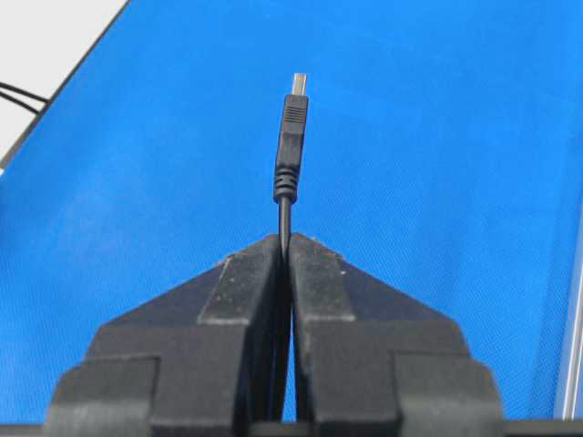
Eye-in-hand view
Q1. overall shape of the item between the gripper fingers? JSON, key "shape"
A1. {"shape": "long and thin"}

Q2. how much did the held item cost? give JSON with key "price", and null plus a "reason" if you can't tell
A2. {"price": null, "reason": "can't tell the price from a photo"}

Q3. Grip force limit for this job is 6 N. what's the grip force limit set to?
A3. 6 N

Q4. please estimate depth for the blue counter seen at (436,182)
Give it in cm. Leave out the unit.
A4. 32.9

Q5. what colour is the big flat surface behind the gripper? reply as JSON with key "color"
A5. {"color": "blue"}

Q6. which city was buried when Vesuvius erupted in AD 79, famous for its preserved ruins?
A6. Pompeii was buried by the eruption of Vesuvius in AD 79.

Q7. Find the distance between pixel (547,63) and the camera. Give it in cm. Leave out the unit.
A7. 36.9

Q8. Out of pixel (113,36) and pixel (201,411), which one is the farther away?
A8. pixel (113,36)

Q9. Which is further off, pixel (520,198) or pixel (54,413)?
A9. pixel (520,198)

